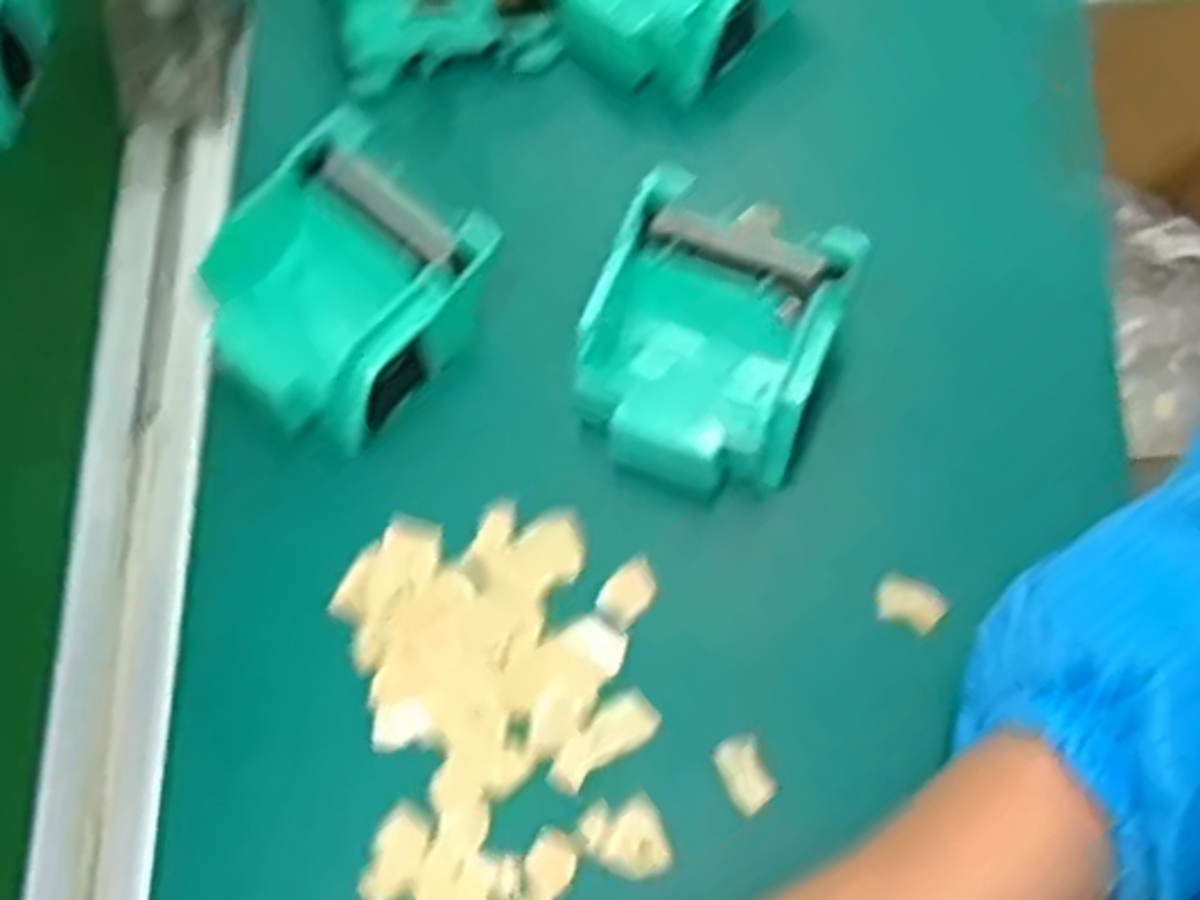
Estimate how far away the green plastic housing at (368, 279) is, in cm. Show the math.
Endpoints: (486, 219), (285, 431)
True span ≈ 9.3 cm
Span in the image = √((486 - 285)² + (431 - 219)²) = 292 px
Focal length ≈ 1410 px
Distance = focal length × true span / span in the image = 1410 × 9.3 / 292 = 44.9 cm
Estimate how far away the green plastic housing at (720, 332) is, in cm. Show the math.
Endpoints: (763, 206), (661, 486)
True span ≈ 9.3 cm
Span in the image = √((763 - 661)² + (486 - 206)²) = 298 px
Distance = focal length × true span / span in the image = 1410 × 9.3 / 298 = 44.0 cm
